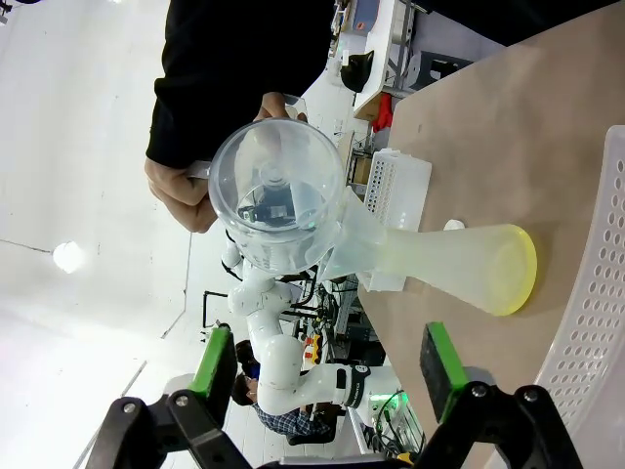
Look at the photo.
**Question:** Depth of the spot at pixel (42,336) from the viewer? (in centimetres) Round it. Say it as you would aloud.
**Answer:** Three hundred thirty-nine centimetres.

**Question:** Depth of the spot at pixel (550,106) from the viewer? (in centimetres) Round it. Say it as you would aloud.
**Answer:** Thirty-two centimetres.

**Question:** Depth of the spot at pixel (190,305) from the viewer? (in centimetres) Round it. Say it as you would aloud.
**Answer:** Four hundred ninety-six centimetres.

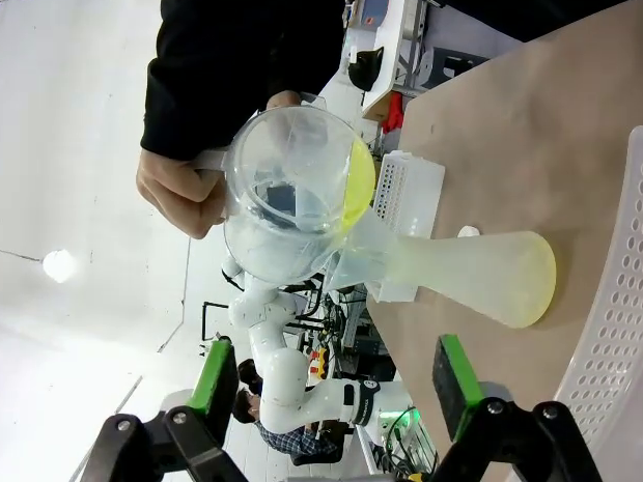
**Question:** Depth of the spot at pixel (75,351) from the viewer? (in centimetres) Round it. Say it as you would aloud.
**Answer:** Three hundred sixty-four centimetres.

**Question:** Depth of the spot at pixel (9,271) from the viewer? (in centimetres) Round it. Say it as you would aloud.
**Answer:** Four hundred twenty-two centimetres.

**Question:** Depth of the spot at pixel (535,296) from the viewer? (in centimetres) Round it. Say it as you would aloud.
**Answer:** Thirty-two centimetres.

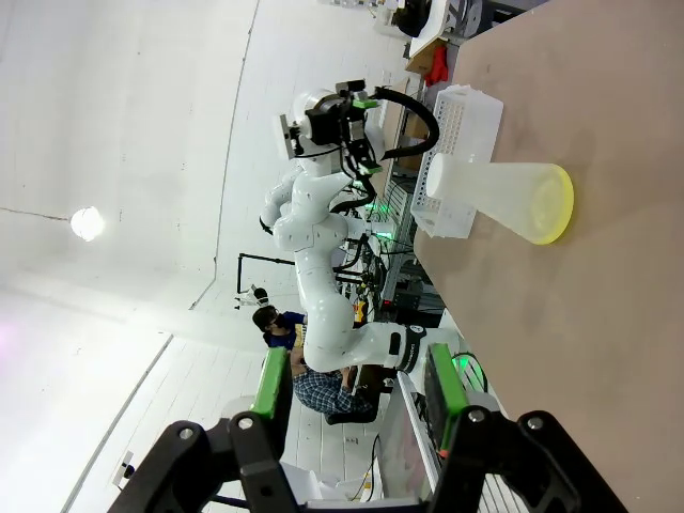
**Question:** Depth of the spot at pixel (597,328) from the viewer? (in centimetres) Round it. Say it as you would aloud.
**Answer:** Thirty-three centimetres.

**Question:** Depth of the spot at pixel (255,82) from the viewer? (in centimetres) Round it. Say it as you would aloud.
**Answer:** Three hundred ninety centimetres.

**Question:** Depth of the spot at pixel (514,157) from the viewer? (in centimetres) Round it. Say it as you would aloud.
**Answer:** Fifty-seven centimetres.

